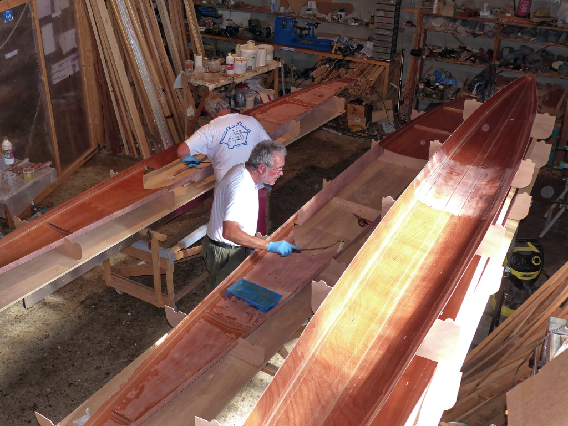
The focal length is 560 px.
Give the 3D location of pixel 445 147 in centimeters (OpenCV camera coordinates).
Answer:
(154, -63, 533)

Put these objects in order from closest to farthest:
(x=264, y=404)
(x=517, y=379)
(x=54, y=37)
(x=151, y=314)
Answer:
(x=264, y=404) → (x=517, y=379) → (x=151, y=314) → (x=54, y=37)

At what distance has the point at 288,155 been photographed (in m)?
8.77

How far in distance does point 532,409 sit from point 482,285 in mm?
1348

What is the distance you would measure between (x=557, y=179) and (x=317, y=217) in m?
5.03

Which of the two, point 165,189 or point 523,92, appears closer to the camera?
point 165,189

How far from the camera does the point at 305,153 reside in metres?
8.84

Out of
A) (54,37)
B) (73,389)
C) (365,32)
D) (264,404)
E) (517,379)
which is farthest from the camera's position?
(365,32)

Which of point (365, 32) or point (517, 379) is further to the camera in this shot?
point (365, 32)

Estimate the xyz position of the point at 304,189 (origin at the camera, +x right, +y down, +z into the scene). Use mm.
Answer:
(290, -329, 7793)

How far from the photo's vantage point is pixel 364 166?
5.95 m

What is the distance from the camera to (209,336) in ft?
12.0

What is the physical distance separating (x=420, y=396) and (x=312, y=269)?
5.34 ft

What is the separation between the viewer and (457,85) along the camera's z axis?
927cm

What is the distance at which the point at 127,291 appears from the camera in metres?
5.47

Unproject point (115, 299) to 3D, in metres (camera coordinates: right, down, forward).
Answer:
(-1.71, 0.87, 5.66)

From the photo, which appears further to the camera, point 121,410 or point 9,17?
point 9,17

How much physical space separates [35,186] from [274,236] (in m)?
3.11

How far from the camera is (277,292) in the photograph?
400cm

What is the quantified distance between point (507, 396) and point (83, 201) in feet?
12.8

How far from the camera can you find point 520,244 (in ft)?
18.7

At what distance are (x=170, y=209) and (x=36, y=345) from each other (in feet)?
5.62

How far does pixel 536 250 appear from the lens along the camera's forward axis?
557 cm
